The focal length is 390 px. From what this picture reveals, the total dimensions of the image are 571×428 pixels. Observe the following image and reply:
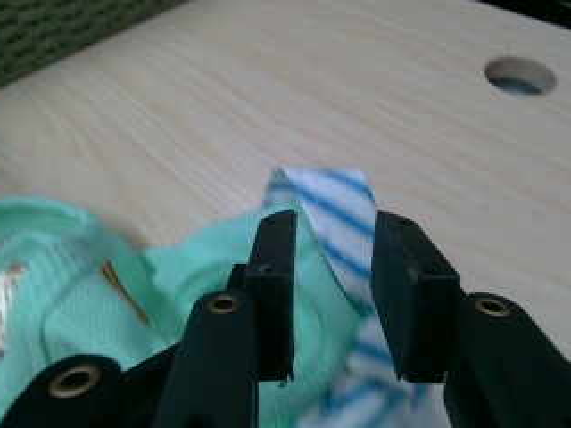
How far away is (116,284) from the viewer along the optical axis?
0.569 ft

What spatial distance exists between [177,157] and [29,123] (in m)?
0.122

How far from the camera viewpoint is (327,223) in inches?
6.58

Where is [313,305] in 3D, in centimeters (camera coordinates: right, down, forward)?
(1.1, 3.7, 15.5)

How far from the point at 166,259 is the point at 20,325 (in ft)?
0.211

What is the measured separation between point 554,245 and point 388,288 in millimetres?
156

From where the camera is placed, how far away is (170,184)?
0.773 feet

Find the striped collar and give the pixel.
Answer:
(329,189)

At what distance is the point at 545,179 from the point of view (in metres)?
0.218

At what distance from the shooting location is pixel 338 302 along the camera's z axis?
0.156m

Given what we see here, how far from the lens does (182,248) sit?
196mm

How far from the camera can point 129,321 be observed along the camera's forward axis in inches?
6.50

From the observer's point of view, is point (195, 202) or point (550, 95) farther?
point (550, 95)

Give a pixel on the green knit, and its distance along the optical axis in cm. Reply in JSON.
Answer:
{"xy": [16, 268], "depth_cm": 18.3}

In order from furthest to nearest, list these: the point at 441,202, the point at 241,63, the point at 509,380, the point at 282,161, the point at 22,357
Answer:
the point at 241,63 > the point at 282,161 > the point at 441,202 > the point at 22,357 > the point at 509,380

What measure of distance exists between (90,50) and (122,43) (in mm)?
27

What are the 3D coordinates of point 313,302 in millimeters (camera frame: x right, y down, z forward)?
(11, 35, 155)

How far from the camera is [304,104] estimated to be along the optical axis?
0.272m

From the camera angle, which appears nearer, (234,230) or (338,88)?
(234,230)
